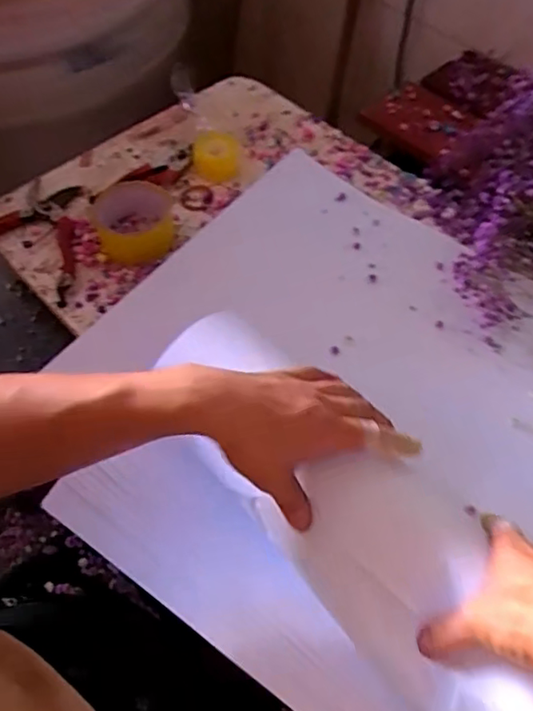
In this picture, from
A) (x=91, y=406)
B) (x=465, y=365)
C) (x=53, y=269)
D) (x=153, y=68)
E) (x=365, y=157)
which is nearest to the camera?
(x=91, y=406)

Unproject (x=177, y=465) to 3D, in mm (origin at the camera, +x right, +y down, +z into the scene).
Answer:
(-78, 97, 517)

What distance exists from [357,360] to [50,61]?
0.67 metres

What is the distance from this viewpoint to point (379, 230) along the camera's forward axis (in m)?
0.74

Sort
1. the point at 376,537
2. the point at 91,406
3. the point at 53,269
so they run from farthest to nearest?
the point at 53,269 > the point at 376,537 > the point at 91,406

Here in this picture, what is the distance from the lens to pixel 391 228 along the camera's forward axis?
0.74 meters

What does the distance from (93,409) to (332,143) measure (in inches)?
23.86

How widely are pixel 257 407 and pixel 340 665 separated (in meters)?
0.22

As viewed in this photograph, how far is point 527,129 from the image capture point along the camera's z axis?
28.74 inches

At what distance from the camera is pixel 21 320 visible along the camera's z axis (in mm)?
1515

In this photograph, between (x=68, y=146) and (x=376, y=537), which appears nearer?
(x=376, y=537)

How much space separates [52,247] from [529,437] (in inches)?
22.80

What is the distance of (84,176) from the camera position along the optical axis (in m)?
0.82

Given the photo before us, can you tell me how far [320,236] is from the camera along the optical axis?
716 millimetres

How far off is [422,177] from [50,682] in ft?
2.31

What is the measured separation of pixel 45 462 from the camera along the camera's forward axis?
41.3cm

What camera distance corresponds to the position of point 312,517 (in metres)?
0.45

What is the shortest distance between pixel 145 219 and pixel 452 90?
0.52m

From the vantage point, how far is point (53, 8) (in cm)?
83.3

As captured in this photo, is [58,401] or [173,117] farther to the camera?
[173,117]

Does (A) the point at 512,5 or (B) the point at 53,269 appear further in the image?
(A) the point at 512,5

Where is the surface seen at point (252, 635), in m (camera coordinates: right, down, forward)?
(-0.011, 0.226, 0.476)

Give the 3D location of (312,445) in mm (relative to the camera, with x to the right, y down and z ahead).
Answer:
(33, 64, 425)
